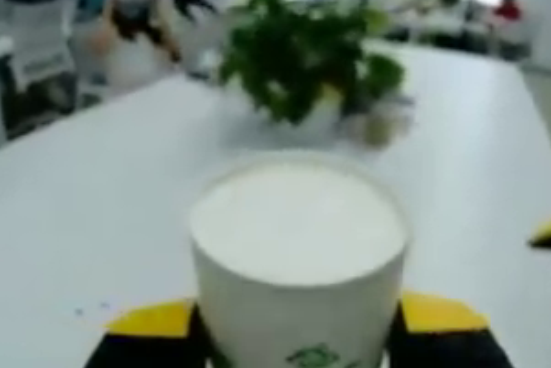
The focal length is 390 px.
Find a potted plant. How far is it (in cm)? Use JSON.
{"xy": [299, 57], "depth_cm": 66.9}
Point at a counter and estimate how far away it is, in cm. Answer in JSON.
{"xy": [22, 253], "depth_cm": 46.3}
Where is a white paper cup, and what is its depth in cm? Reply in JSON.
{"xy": [299, 306], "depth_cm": 6.9}
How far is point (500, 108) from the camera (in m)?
1.055
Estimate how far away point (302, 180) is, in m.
0.097
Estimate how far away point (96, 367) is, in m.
0.068
